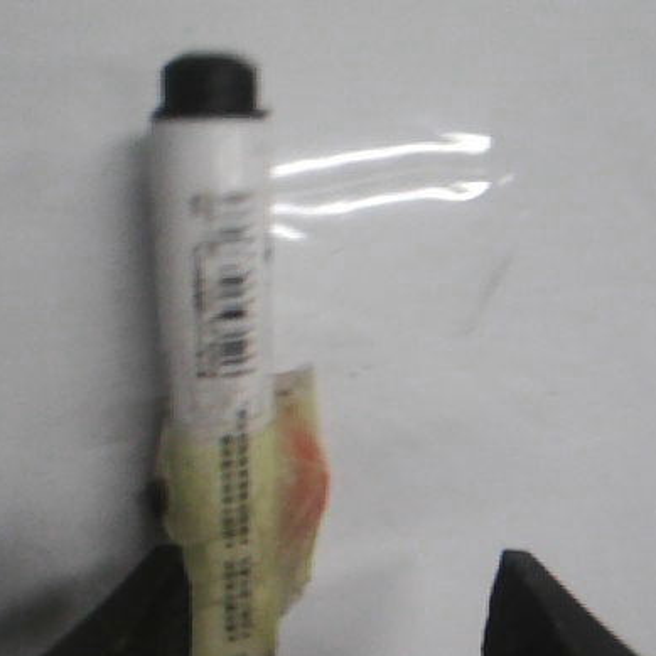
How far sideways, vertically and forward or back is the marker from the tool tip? The move is 1.7 cm left, 2.6 cm up and 0.4 cm forward.
